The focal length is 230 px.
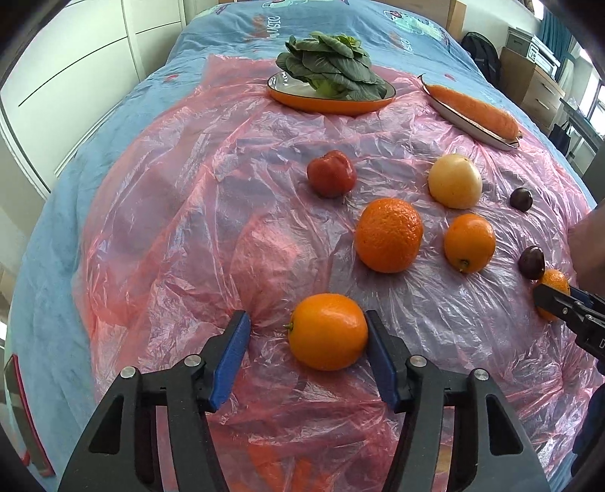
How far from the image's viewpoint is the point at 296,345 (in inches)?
3.82

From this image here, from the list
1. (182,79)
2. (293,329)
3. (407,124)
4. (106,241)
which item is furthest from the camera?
(182,79)

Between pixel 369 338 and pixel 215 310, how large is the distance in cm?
7.2

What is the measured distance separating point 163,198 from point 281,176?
0.088m

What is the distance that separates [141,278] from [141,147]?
6.09 inches

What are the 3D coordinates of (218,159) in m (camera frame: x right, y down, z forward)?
(-0.065, -0.073, 0.159)

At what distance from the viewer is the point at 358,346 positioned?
0.096 m

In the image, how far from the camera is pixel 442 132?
20.7 cm

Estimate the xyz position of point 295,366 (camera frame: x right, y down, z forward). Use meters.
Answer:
(-0.004, 0.052, 0.101)

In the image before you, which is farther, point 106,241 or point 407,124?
point 407,124

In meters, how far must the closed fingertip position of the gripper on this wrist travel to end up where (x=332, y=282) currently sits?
0.026

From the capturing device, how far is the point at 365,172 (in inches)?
6.57

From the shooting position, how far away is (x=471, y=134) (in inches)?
8.84

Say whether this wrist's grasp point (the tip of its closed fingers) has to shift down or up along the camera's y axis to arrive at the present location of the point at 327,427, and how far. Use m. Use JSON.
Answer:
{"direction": "down", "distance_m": 0.045}

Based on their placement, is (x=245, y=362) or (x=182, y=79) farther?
(x=182, y=79)

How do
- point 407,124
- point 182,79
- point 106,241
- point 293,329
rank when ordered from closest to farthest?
point 293,329, point 106,241, point 407,124, point 182,79

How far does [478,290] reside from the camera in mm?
123

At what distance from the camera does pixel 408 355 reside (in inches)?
3.04

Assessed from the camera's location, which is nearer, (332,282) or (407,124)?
(332,282)

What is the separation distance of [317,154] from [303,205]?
0.053 m

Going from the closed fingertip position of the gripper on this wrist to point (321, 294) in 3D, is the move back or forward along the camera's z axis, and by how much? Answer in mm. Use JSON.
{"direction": "back", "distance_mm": 21}

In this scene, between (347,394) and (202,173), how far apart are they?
16.7 cm

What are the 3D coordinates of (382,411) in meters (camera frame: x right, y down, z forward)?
(0.038, 0.076, 0.090)

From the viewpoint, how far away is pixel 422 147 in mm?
185

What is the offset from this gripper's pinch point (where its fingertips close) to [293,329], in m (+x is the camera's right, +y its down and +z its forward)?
(-0.004, -0.002, -0.031)

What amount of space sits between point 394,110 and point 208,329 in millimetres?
264

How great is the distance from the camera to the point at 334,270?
0.418 ft
